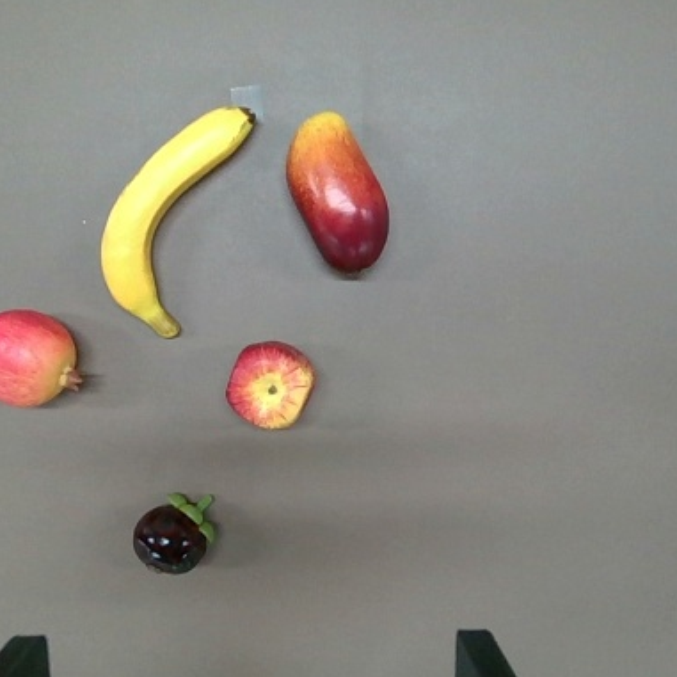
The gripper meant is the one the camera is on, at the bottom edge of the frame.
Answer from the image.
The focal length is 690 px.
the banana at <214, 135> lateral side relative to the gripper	left
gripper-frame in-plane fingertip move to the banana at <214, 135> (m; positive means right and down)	(-0.056, -0.221)
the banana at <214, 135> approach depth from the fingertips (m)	0.377
